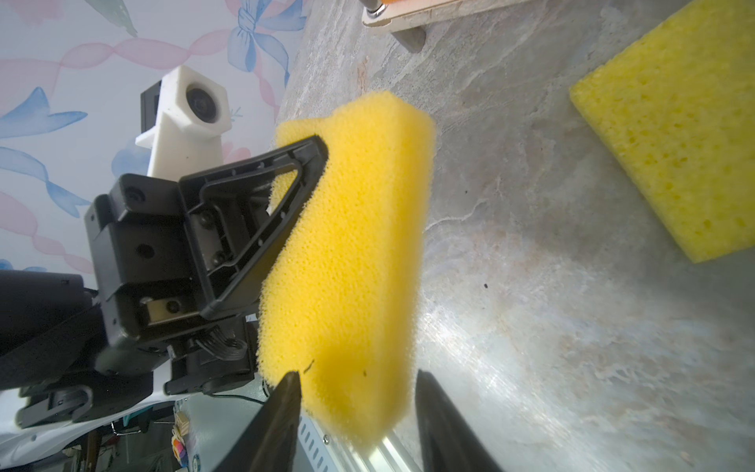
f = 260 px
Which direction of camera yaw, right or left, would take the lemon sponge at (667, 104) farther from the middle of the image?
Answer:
left
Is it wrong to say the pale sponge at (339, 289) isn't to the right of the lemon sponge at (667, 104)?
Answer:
no
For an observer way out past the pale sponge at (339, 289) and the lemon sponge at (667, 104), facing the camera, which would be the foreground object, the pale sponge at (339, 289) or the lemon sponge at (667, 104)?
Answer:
the lemon sponge
